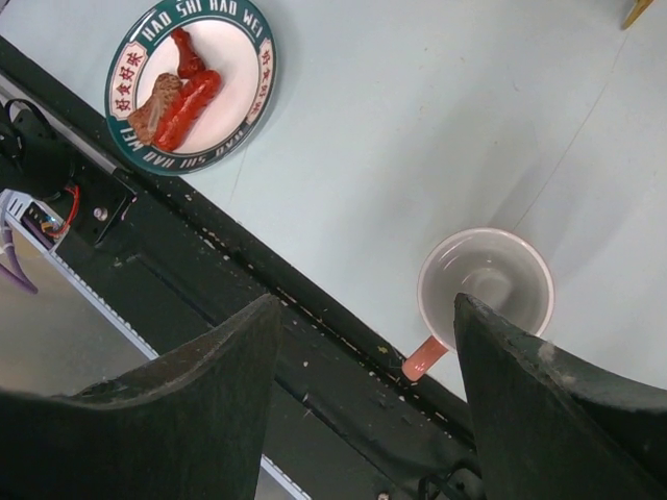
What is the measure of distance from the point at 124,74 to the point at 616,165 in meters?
0.49

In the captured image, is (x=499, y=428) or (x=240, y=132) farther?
(x=240, y=132)

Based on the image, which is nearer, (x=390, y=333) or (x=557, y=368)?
(x=557, y=368)

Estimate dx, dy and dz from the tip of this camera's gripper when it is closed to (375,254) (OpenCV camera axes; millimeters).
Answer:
(27, -14, 247)

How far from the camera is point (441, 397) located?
14.46 inches

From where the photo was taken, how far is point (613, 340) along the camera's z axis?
0.33 metres

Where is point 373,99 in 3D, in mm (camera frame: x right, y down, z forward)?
(38, -140, 417)

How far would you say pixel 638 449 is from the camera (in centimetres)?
4.9

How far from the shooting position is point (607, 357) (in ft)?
1.07

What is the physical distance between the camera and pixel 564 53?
36.5 centimetres

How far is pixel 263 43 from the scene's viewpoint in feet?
1.47

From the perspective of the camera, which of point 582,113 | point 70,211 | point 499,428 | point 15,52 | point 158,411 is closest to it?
point 158,411

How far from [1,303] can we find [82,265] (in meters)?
0.12

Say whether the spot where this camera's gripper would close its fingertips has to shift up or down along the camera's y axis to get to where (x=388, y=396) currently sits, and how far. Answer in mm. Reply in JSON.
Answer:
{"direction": "down", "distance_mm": 106}

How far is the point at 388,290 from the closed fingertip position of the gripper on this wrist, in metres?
0.24

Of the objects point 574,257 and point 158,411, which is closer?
point 158,411

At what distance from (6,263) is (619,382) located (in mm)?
617

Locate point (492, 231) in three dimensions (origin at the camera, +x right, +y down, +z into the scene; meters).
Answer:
(0.098, -0.011, 0.269)

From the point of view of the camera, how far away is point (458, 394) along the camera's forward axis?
360 millimetres

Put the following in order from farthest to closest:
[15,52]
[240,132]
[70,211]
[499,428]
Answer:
[15,52]
[70,211]
[240,132]
[499,428]

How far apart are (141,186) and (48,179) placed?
0.09 metres

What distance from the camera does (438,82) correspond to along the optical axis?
398mm

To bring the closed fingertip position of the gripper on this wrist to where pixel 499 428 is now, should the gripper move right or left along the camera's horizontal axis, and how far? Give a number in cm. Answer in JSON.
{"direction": "right", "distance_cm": 2.5}

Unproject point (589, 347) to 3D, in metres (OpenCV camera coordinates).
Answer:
(0.198, 0.076, 0.331)

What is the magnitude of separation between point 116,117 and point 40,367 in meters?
0.28

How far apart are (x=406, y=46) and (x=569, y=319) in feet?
0.92

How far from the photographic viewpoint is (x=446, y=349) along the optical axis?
28.5 cm
